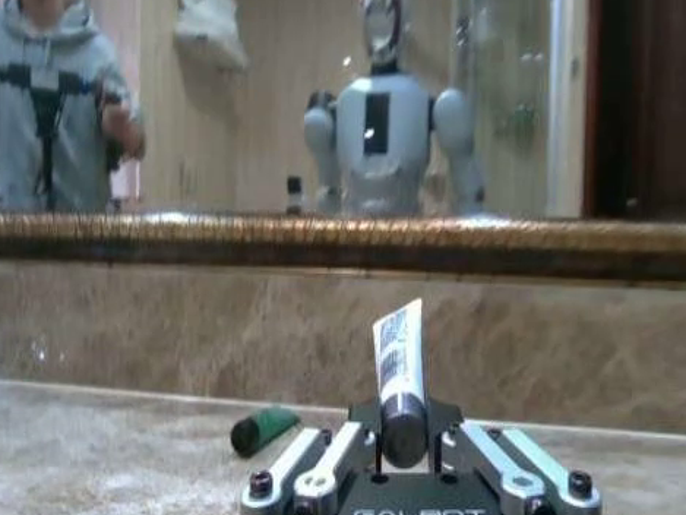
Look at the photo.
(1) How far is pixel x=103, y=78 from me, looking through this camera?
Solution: From the lens, pixel x=103, y=78 is about 165.4 centimeters away.
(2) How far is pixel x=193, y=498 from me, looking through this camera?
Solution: From the lens, pixel x=193, y=498 is about 41.2 centimeters away.
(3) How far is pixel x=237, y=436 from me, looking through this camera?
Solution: From the lens, pixel x=237, y=436 is about 47.8 centimeters away.
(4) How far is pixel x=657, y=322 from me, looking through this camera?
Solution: From the lens, pixel x=657, y=322 is about 50.2 centimeters away.
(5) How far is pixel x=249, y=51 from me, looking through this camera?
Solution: From the lens, pixel x=249, y=51 is about 303.5 centimeters away.
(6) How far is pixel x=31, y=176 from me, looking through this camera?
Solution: From the lens, pixel x=31, y=176 is about 157.3 centimeters away.
